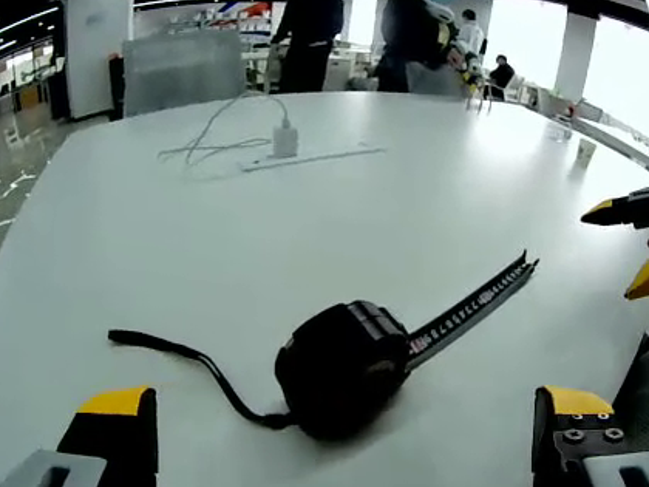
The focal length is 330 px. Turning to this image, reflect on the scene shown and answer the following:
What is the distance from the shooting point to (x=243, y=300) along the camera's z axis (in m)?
0.301

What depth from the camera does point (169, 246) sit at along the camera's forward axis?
35.9 cm

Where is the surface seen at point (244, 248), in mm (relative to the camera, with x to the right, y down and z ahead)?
(-91, 5, 365)

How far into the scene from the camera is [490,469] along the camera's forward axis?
17.1 centimetres

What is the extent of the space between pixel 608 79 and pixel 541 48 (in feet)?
4.582

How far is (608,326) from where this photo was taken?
272 millimetres

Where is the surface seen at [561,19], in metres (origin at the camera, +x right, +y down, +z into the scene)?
(3.968, -3.922, 3.498)

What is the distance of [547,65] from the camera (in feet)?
13.400

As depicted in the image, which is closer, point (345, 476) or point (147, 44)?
point (345, 476)

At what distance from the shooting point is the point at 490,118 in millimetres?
1124

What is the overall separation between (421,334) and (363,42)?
6640 mm

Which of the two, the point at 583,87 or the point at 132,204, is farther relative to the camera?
the point at 583,87

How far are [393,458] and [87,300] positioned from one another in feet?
1.065

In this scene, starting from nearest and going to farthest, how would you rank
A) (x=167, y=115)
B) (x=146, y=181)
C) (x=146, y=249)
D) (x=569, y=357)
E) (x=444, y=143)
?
(x=569, y=357) < (x=146, y=249) < (x=146, y=181) < (x=444, y=143) < (x=167, y=115)

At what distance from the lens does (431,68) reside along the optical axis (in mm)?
1399

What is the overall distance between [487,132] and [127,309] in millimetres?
1056

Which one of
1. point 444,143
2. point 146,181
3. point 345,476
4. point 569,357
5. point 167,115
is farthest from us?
point 167,115

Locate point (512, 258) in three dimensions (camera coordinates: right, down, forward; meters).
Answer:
(0.241, 0.021, 0.373)

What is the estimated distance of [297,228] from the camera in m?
0.404

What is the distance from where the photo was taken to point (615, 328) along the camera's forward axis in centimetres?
26.7

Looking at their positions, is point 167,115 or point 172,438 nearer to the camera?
point 172,438

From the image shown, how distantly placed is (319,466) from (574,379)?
0.801 ft

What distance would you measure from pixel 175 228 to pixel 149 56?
906mm
